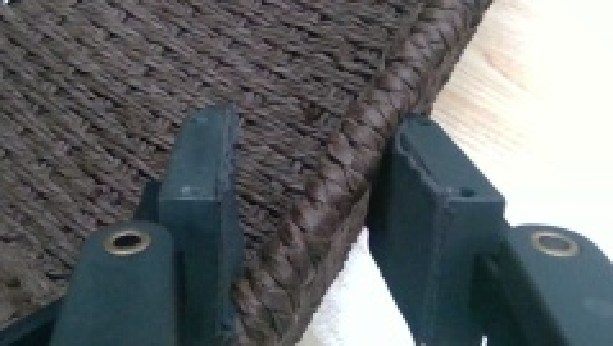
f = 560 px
Q: Which of the two, pixel (568, 211) or pixel (198, 152), is further from the camera?
A: Pixel (568, 211) is further away.
Q: Which of the two, pixel (529, 175) or pixel (483, 316), is further from the camera?
A: Pixel (529, 175) is further away.
Q: Which of the two, pixel (193, 216) or pixel (580, 226), is further from the camera?
A: Pixel (580, 226) is further away.
Q: Estimate the camera's range to pixel (606, 196). (Unit: metres)
A: Maybe 0.215 m.
Q: How far off is pixel (568, 211) from pixel (606, 196), in metres?
A: It comes to 0.016 m.
Q: Tell me how far it is between pixel (193, 216) and pixel (580, 226). (Unit: metres)
A: Looks like 0.176 m.
